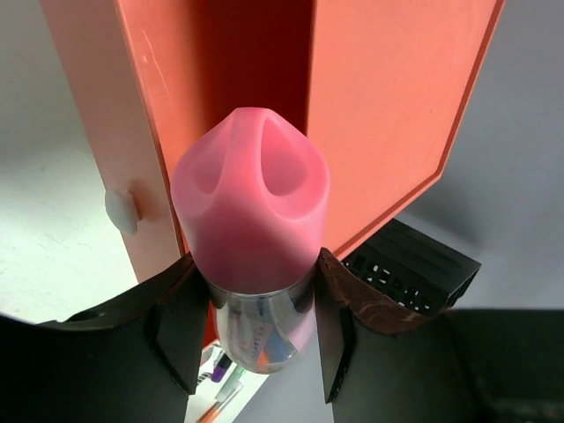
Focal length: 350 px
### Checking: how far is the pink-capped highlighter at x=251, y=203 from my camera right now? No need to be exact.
Somewhere near 9 cm.

